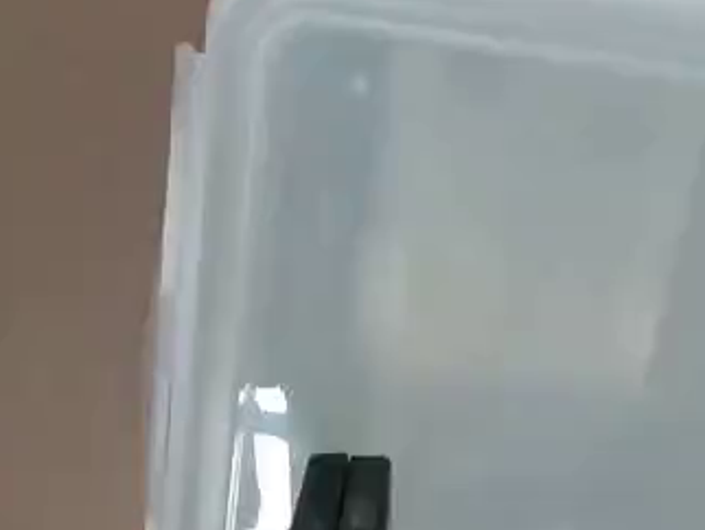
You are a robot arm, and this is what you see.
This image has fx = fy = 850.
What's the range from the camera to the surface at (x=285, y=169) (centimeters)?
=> around 19.7cm
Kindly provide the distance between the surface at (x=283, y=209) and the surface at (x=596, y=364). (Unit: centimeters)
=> around 10.3cm
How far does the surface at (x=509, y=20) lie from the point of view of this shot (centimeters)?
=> around 14.5cm
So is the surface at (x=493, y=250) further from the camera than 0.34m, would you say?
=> no
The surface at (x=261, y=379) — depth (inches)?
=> around 8.7in
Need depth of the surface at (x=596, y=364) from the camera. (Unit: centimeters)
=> around 24.4cm
